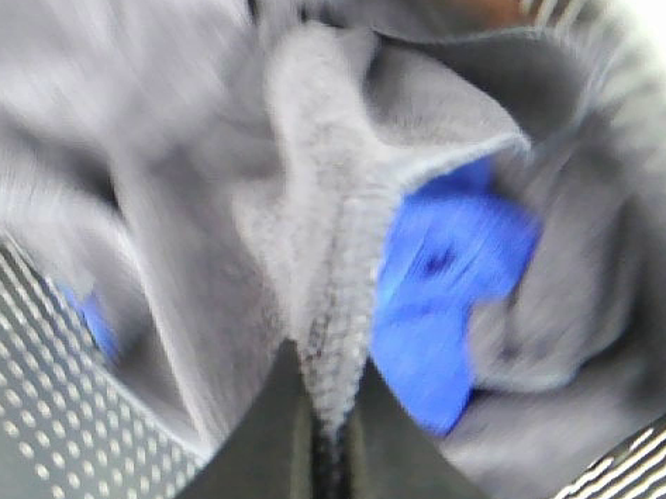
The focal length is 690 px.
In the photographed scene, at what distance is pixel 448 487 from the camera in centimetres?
7.7

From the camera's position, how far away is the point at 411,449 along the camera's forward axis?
0.278ft

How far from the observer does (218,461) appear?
8.1 centimetres

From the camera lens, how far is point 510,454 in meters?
0.314

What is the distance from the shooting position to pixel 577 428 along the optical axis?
31.2 cm

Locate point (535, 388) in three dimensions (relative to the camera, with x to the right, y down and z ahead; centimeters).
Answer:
(9.1, 6.3, 32.2)

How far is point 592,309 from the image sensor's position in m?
0.314

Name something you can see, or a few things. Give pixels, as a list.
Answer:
- crumpled dark grey terry-cloth towel (321, 183)

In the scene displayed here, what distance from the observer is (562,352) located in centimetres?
31.6

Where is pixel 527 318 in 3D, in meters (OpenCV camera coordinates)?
(0.088, 0.031, 0.321)

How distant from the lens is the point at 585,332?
315 mm

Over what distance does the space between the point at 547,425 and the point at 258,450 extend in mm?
258
